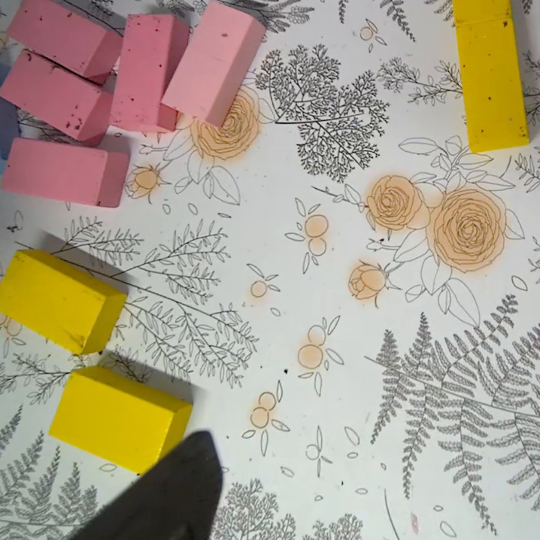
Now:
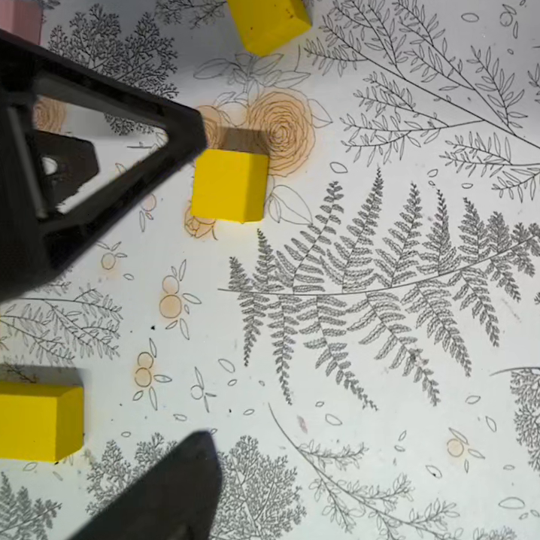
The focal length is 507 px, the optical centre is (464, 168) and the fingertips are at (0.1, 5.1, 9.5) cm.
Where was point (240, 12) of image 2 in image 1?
[475, 113]
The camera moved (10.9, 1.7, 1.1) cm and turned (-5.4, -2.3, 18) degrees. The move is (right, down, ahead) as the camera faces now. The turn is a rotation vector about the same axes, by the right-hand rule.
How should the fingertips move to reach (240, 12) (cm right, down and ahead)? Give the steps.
Match in image 1: (475, 113)
Lens distortion: small
Without the rotation = (475, 113) rotated by (5.4, 2.3, -18) degrees = (470, 61)
Parallax in x = 470 - 240 = 230 px
Pixels from centre = 470 - 464 = 6 px
Depth = (focal length · move right - pixels from centre · move ahead) / parallax = (507 · 10.9 - 6 · 1.1) / 230 = (5526.3 - 6.6) / 230 = 5519.7 / 230 = 24.0 cm
Right of the camera ≈ -10.6 cm
Down from the camera ≈ -6.9 cm
From the fingertips = (right, down, depth) - fingertips = (-10.6, -6.9, 24.0) - (0.1, 5.1, 9.5) = (-10.7, -12.0, 14.5) cm
If I closed now, would that point be between the fingertips? no
